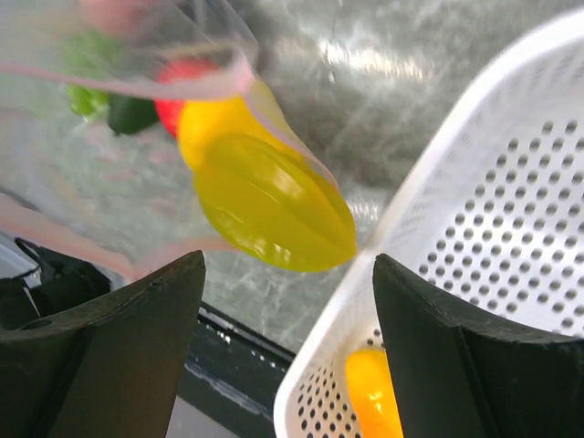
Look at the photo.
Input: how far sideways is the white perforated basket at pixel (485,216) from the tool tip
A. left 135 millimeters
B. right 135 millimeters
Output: B. right 135 millimeters
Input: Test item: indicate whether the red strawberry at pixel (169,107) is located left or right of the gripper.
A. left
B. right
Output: A. left
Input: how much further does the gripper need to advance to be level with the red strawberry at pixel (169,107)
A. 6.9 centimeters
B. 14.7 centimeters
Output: B. 14.7 centimeters
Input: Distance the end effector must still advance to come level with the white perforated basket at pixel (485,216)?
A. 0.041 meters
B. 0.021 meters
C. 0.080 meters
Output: C. 0.080 meters
